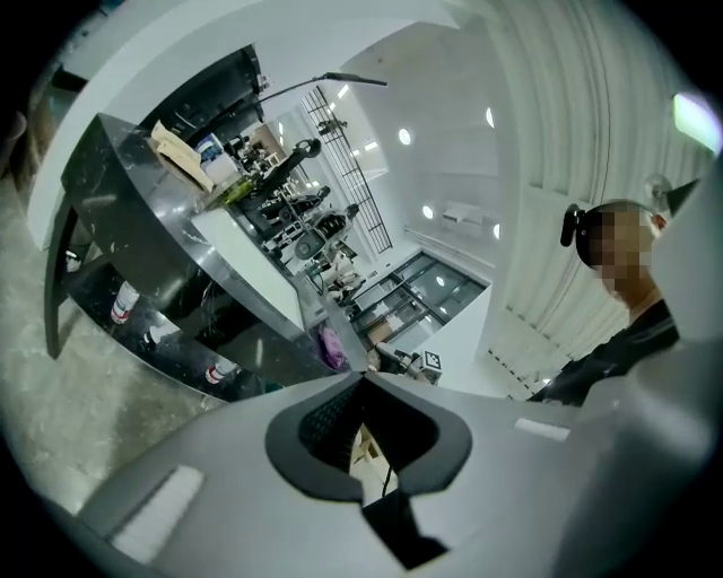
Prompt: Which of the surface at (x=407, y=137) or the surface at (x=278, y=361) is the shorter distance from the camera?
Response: the surface at (x=278, y=361)

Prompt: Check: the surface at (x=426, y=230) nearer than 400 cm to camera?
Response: no

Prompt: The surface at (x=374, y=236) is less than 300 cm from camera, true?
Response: no

